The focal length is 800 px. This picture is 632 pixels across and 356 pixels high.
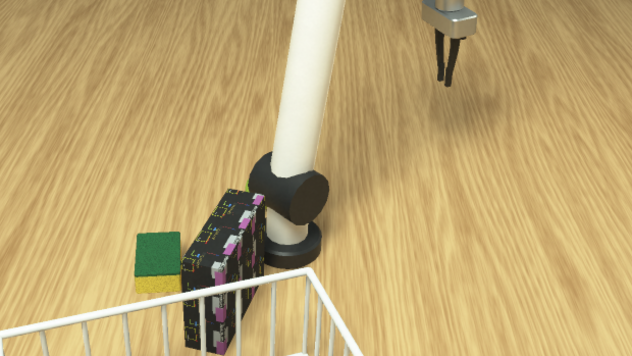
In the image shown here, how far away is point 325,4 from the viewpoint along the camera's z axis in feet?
3.812

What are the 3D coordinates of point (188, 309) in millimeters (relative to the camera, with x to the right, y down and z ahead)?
(-182, 187, 1142)

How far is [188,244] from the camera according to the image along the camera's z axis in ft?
4.566

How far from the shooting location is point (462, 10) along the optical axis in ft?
4.734

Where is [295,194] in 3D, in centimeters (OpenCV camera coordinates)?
(-3.3, 2.6, 126.3)

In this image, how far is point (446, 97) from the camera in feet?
6.300

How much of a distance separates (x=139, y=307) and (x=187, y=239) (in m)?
0.401

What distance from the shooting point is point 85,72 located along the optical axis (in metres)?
1.933

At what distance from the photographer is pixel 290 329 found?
4.020 feet

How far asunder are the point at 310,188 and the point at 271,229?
111 mm

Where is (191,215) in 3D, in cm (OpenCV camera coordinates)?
(-22.7, 6.9, 146.3)

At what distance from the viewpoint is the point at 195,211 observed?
1475 mm

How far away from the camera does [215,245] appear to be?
112.9 cm

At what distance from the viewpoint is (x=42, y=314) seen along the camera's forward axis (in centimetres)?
122.8
